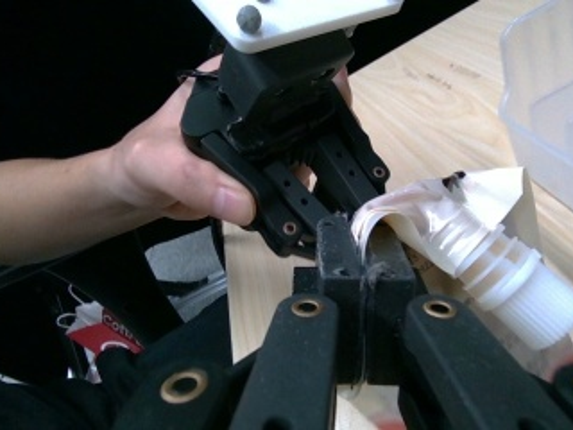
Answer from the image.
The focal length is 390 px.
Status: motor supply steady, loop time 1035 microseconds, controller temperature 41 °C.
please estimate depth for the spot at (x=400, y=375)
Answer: 0.071 m
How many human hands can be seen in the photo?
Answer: One human hand can be seen.
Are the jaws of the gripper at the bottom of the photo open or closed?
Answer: Nearly closed
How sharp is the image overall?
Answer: The image is a little soft and grainy, but the main objects are clear.
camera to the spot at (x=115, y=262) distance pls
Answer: 0.451 m
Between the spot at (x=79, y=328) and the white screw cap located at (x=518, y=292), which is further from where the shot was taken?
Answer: the spot at (x=79, y=328)
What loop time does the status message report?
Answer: The reported loop time is 1035 microseconds.
